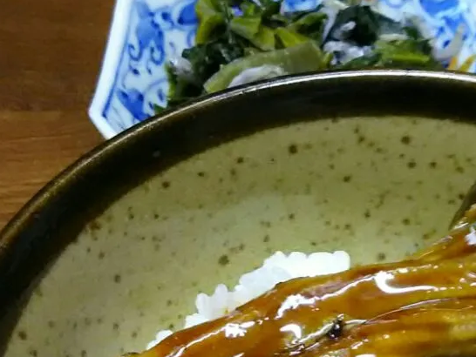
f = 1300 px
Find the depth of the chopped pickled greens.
34.4 cm
